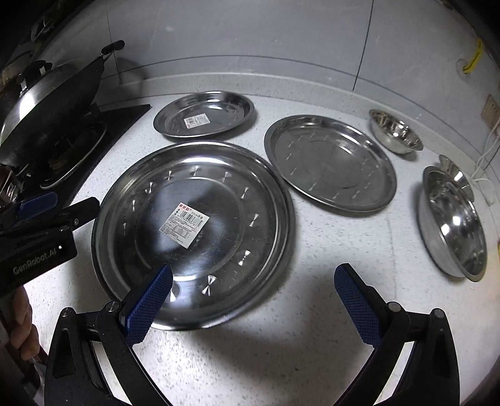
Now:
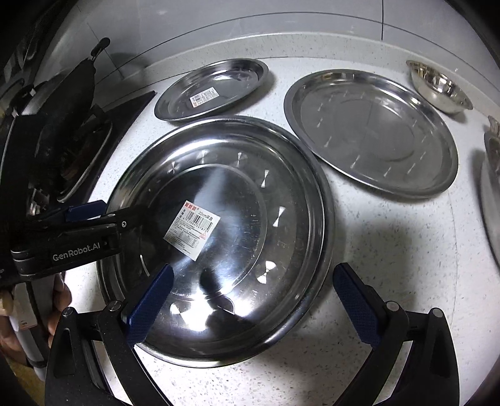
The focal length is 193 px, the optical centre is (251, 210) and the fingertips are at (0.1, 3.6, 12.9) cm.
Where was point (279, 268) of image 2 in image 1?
[253, 255]
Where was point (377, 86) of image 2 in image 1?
[339, 131]
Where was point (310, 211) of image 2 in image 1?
[277, 218]
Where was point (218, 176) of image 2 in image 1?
[207, 187]
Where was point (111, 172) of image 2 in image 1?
[105, 170]
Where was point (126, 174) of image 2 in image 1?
[125, 175]
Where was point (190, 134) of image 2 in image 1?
[185, 150]
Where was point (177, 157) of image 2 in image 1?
[172, 168]
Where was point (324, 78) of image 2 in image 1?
[297, 121]
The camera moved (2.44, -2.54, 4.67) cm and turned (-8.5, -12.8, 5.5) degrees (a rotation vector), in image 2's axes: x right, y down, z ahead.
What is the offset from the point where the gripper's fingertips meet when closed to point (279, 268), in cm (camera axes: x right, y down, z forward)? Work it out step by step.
Same point in image 1: (253, 255)
Lens distortion: small
Corrected for the turn = (253, 255) rotated by (8.5, 12.8, -5.5) degrees = (299, 224)
Parallax in y = 224 − 268 = -44 px
Pixels from centre = 224 − 210 = 14 px
Depth = (focal length × move down − pixels from centre × move ahead) / parallax = (193 × (-2.54) − 14 × 4.67) / (-44) = (-490.22 − 65.38) / (-44) = -555.6 / (-44) = 12.6 cm
Right of the camera = (x − centre x) × depth / focal length = (279 − 251) × 12.6 / 193 = 1.8 cm
Down from the camera = (y − centre y) × depth / focal length = (268 − 210) × 12.6 / 193 = 3.8 cm
Offset = (right, down, depth) − fingertips = (1.8, 3.8, 12.6) − (0.1, 3.6, 12.9) = (1.7, 0.2, -0.3) cm
Between the fingers? yes
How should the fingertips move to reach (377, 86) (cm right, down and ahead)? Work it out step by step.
Same point in image 1: (339, 131)
Lens distortion: too large to triangulate
Estimated depth ≈ 16.5 cm
Right of the camera ≈ 16.0 cm
Down from the camera ≈ -15.7 cm
Offset = (right, down, depth) − fingertips = (16.0, -15.7, 16.5) − (0.1, 3.6, 12.9) = (15.9, -19.3, 3.6) cm
Between the fingers? no
